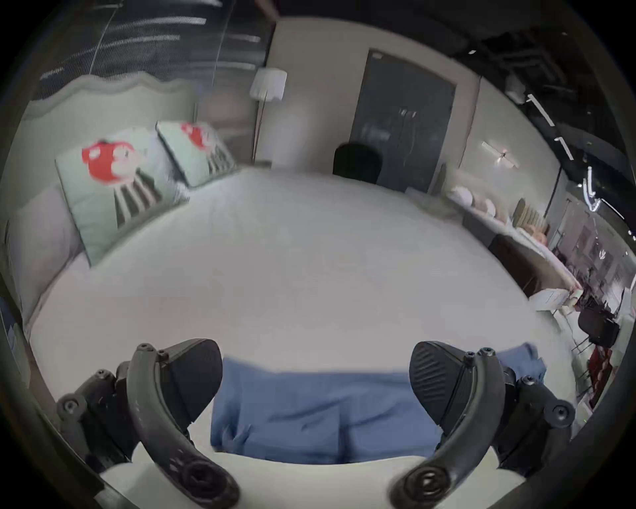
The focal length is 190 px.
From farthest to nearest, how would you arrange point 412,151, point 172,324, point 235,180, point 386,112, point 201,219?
point 412,151
point 386,112
point 235,180
point 201,219
point 172,324

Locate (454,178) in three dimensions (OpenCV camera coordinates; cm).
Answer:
(207.0, -115.0, 224.0)

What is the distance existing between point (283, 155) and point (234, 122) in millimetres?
890

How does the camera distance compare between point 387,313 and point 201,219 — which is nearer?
point 387,313

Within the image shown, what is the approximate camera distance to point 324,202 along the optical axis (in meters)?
0.737

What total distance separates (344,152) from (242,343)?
1871mm

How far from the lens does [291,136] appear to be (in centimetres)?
225.1

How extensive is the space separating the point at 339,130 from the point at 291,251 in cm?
248.9

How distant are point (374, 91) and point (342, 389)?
299.9 centimetres

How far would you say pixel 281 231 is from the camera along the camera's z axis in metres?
0.497

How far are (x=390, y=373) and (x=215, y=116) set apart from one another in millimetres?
2093

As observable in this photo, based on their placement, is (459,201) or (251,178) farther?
(459,201)

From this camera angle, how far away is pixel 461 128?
193.3 cm

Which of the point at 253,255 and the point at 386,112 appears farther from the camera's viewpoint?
the point at 386,112

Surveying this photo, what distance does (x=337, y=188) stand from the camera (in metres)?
0.977

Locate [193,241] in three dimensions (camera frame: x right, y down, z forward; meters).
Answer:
(-0.304, -0.030, 0.394)

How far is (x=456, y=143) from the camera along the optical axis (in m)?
2.095

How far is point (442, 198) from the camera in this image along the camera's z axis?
2.386 metres

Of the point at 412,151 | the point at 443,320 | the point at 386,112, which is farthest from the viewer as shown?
the point at 412,151

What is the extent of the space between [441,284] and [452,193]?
8.941 ft

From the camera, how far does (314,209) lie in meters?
0.659

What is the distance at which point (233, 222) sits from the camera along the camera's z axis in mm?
495

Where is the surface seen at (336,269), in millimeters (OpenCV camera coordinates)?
(39, 33, 407)
